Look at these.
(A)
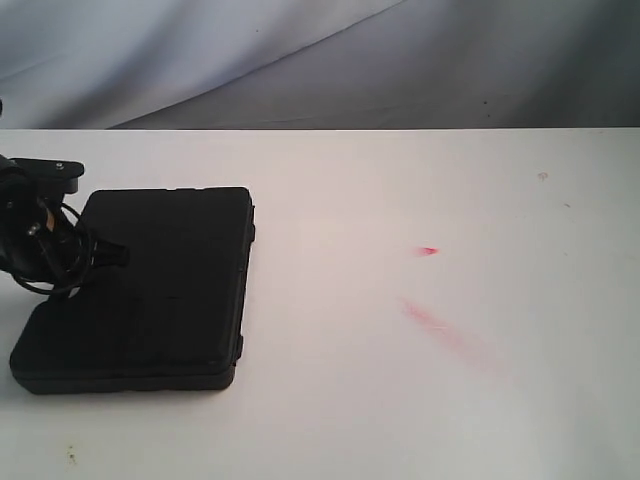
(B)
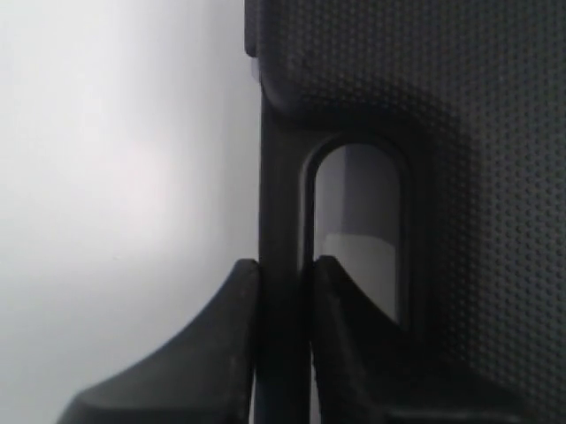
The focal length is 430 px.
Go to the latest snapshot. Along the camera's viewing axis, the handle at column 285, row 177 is 11.5 centimeters out.
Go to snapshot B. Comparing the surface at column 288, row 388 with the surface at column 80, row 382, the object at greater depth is the surface at column 80, row 382.
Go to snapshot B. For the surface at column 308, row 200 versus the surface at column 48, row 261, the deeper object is the surface at column 48, row 261.
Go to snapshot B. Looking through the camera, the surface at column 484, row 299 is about 9.9 centimeters away.
